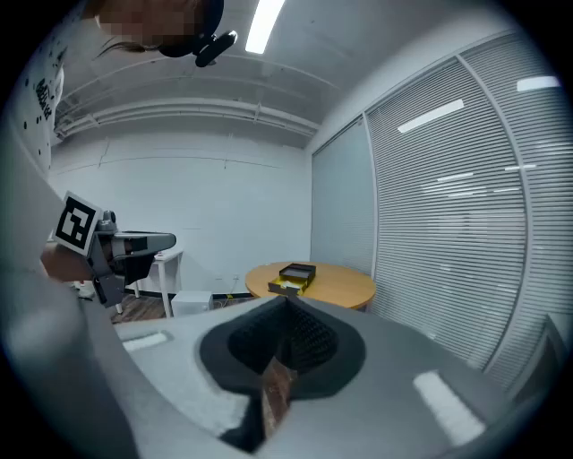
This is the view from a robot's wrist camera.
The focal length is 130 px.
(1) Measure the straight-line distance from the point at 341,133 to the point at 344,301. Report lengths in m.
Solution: 1.897
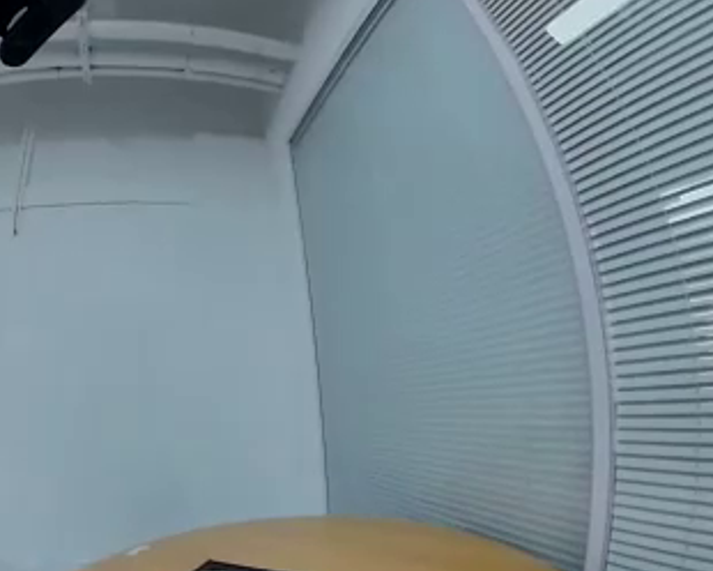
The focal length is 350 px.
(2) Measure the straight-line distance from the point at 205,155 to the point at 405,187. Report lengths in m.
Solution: 1.340
